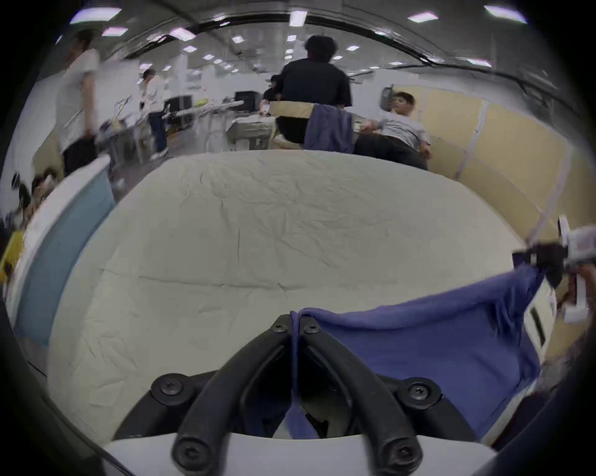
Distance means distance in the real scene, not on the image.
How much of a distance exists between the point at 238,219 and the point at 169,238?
0.161 m

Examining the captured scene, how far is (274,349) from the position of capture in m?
0.074

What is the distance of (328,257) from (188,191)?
440mm

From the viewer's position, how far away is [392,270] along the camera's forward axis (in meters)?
0.302

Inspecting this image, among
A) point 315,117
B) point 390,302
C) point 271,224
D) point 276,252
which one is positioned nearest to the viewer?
point 390,302

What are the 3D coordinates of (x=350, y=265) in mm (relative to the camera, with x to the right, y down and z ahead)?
(95, 48, 305)

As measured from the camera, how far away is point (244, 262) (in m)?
0.294

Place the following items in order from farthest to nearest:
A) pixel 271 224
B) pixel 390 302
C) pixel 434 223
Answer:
pixel 434 223, pixel 271 224, pixel 390 302

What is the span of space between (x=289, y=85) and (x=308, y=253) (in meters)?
1.027

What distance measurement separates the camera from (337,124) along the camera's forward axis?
86.1cm

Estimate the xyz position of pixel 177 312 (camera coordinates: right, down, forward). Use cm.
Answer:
(-18.4, 11.2, 21.3)

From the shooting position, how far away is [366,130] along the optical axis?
1.169 meters

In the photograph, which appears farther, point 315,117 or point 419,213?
point 315,117

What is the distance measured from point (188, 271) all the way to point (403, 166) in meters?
1.082

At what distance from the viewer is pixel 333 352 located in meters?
0.068

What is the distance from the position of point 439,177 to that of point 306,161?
2.979 ft

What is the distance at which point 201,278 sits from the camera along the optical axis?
0.260 meters

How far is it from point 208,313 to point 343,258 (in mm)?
245

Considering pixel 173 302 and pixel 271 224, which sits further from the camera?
pixel 271 224

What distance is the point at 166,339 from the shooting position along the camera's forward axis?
0.180 m

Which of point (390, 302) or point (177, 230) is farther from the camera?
point (177, 230)

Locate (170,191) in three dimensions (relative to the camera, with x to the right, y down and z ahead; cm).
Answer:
(-39.9, -15.0, 44.9)

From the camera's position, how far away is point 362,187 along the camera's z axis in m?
0.535
